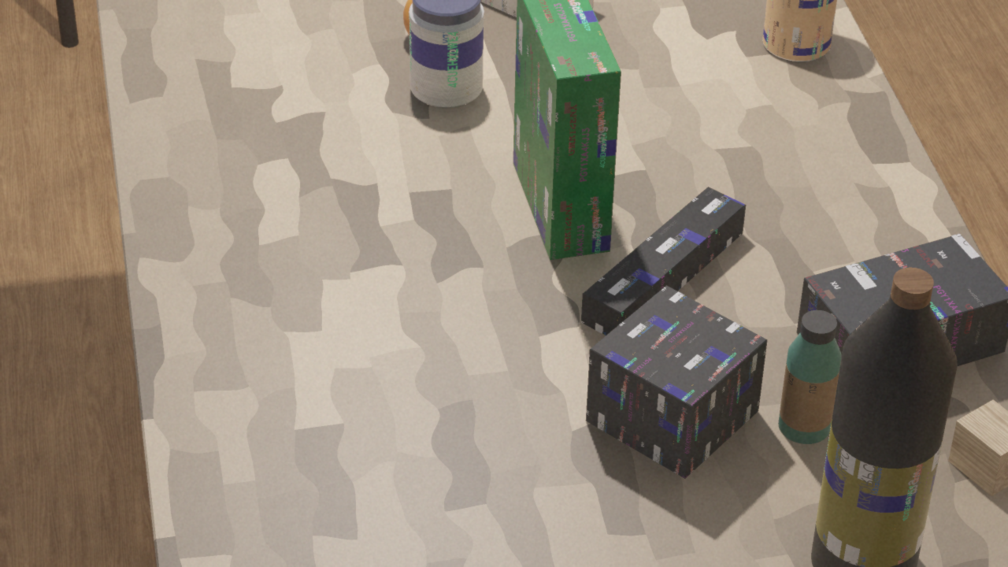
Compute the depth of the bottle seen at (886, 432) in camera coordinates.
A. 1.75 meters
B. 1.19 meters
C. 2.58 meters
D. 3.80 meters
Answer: A
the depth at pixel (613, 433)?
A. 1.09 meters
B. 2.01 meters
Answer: B
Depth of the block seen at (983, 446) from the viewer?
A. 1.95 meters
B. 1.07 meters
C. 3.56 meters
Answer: A
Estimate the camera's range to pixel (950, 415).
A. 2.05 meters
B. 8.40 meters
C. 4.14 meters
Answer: A
